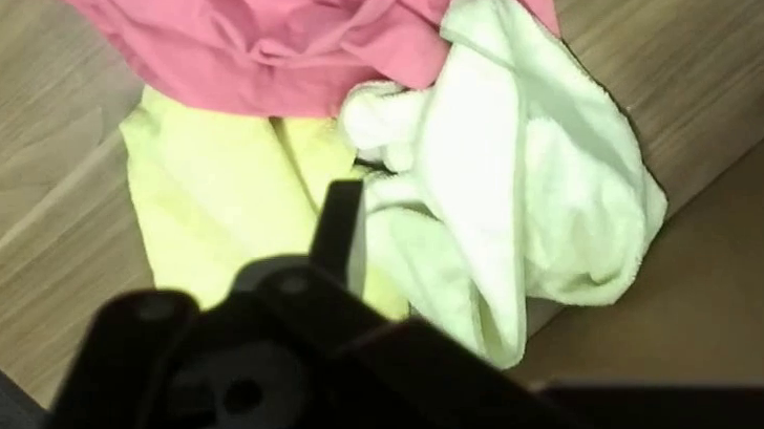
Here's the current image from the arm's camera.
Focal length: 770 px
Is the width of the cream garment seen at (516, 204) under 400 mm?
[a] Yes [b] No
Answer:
[a] Yes
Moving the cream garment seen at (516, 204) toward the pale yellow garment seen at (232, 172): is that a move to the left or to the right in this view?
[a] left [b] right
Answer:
[a] left
